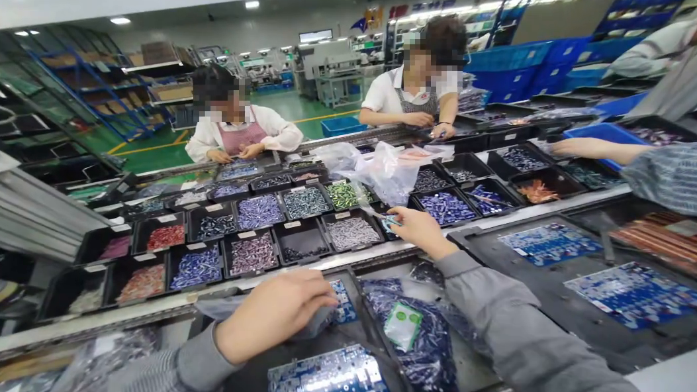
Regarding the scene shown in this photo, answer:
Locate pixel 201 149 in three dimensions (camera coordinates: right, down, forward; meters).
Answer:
(-0.731, -0.304, 0.983)

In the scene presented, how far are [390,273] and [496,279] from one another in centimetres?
27.1

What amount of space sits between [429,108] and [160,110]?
20.658 ft

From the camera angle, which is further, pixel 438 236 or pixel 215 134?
pixel 215 134

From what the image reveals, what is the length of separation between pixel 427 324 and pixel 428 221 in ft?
0.88

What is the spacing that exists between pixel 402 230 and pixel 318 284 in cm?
23.9

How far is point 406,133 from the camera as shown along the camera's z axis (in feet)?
4.08

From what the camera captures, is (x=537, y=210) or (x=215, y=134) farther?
(x=215, y=134)

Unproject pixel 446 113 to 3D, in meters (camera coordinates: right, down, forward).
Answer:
(0.416, -0.466, 1.005)

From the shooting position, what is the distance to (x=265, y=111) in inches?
41.68

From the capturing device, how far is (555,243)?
521 mm

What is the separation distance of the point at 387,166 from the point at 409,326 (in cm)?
43.1

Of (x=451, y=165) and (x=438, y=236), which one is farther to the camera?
(x=451, y=165)

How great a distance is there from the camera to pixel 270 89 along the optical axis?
304.31 inches

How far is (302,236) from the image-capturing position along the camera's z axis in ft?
1.78

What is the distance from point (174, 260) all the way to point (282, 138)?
783 millimetres

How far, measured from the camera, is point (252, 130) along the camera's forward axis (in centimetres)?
103.5

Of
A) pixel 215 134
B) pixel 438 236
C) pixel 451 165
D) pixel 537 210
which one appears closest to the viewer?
pixel 438 236

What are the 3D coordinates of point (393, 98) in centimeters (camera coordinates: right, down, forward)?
(21.7, -64.6, 114.3)

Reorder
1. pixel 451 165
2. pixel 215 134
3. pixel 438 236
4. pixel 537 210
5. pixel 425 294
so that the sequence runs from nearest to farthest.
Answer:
1. pixel 438 236
2. pixel 425 294
3. pixel 537 210
4. pixel 451 165
5. pixel 215 134

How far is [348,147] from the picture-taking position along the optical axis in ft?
2.23

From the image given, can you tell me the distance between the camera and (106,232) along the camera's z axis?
0.49 meters

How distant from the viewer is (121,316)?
353 mm
